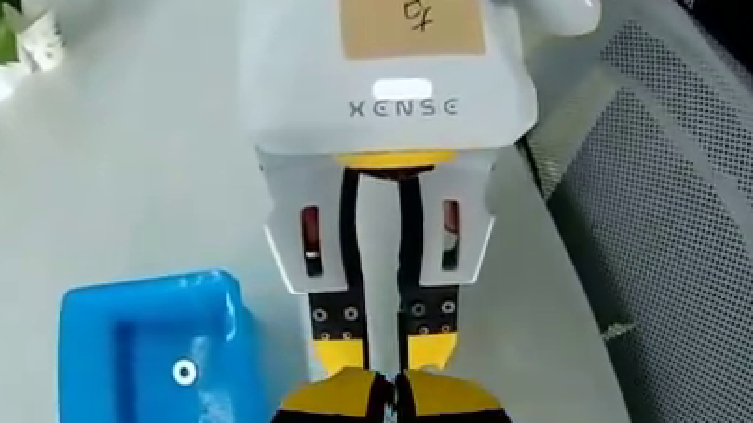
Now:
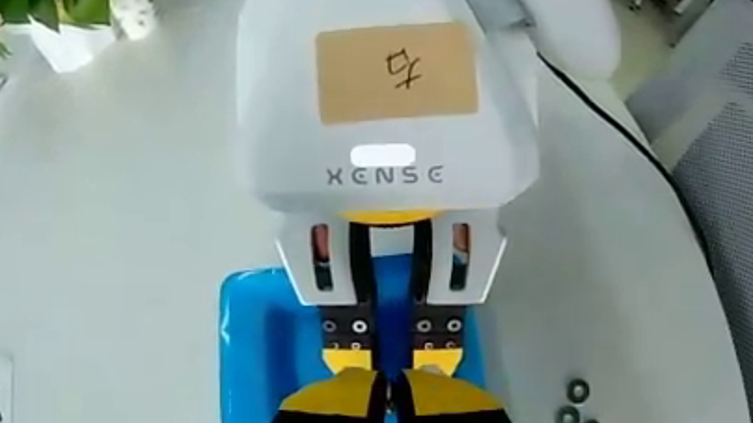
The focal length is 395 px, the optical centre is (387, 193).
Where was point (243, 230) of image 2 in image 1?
[105, 254]
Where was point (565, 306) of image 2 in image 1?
[391, 331]
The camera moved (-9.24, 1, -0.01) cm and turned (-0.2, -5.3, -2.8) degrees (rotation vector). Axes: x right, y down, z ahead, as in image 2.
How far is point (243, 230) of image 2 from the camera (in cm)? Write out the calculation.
Same point in image 1: (105, 254)
Lens distortion: too large to triangulate
Estimated depth: about 25.9 cm
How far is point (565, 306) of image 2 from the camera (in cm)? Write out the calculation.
Same point in image 1: (391, 331)
Lens distortion: too large to triangulate
Estimated depth: about 22.2 cm
